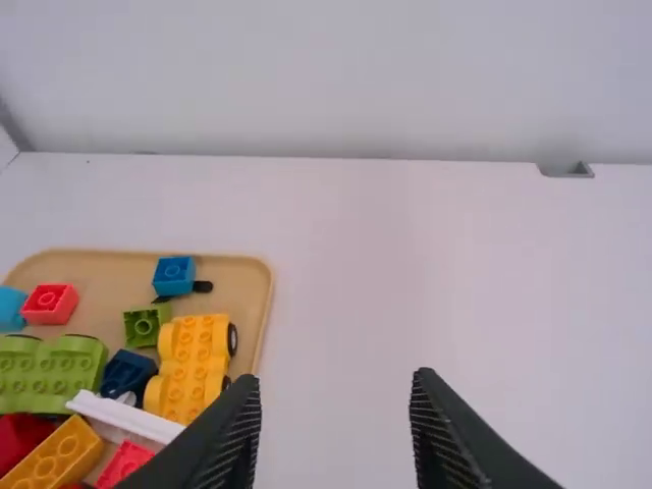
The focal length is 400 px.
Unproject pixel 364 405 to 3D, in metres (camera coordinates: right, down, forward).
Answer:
(0.023, 0.124, 0.312)

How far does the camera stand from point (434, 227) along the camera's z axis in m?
0.445

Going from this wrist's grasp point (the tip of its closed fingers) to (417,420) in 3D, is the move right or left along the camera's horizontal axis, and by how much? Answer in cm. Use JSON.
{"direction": "right", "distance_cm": 1.9}

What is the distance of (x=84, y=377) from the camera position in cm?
29.8

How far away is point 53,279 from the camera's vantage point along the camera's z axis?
0.401 meters

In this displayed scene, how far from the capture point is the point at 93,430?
0.282 meters

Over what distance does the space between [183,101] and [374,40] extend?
0.259 meters

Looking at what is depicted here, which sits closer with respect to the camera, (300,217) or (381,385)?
(381,385)

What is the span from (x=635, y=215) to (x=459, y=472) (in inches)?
20.10

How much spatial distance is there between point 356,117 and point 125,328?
0.369m

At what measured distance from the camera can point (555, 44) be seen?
44.2 cm

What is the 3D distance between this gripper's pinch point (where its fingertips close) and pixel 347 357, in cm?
25.3

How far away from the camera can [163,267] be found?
0.376m

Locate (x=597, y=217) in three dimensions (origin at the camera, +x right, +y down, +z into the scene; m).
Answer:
(0.300, -0.035, 0.451)

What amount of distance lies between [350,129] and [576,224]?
298mm

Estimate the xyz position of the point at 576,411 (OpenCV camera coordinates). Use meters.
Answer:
(0.187, 0.126, 0.306)

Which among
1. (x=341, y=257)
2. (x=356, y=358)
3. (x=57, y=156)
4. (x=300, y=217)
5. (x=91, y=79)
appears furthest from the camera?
(x=57, y=156)

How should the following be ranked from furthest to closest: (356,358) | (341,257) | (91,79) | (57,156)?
(57,156), (91,79), (341,257), (356,358)

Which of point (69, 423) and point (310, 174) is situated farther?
point (310, 174)

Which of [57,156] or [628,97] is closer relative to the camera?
[628,97]

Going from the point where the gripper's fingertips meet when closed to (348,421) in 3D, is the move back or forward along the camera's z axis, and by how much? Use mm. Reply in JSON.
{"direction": "forward", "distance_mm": 210}

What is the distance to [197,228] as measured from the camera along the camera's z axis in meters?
0.451

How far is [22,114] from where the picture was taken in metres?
0.552

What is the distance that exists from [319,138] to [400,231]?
0.197m

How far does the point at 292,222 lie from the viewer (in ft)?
1.492

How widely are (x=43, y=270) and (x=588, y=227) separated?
589 mm

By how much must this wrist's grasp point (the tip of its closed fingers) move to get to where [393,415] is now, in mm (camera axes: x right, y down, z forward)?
(45, 95, 212)
